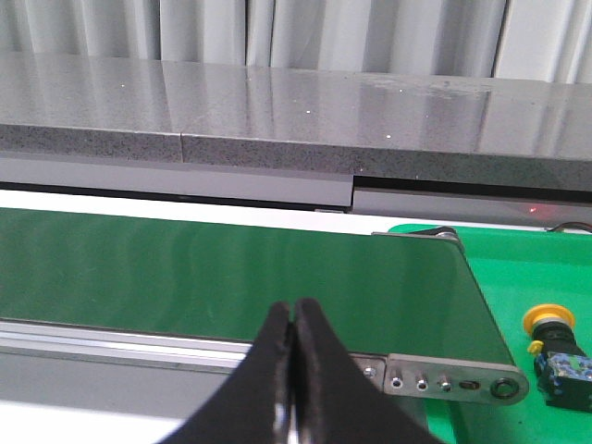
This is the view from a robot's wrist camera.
Prompt: Is the button at x=557, y=355 less than 20 inches from where the fingers end?
Response: yes

Prompt: In this wrist-cam shot, is the green tray at x=545, y=278 on the left or the right side of the fingers?
Response: For the green tray at x=545, y=278, it's right.

Prompt: from the fingertips, is the green conveyor belt at x=232, y=278 under 20 inches away
Response: yes

Prompt: The green tray at x=545, y=278 — how far ahead of the fingertips along the approach axis?
Response: 11.1 inches from the fingertips.

